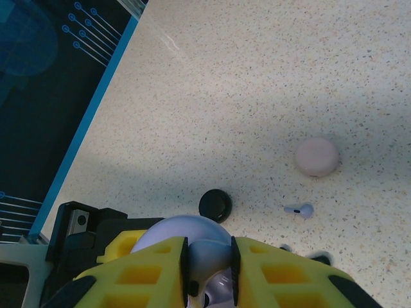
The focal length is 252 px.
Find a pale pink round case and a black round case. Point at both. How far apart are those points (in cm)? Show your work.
Pale pink round case: pixel (316, 156), depth ≈ 29.1 cm
Black round case: pixel (215, 205), depth ≈ 34.3 cm
Gap across the image ≈ 13.4 cm
Depth gap = 34.3 - 29.1 = 5.2 cm
Straight-line distance = √(gap across the image² + depth gap²) = √(13.4² + 5.2²) = 14.4 cm
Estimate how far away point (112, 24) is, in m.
0.748
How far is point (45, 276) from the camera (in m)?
0.136
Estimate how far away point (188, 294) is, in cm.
9.2
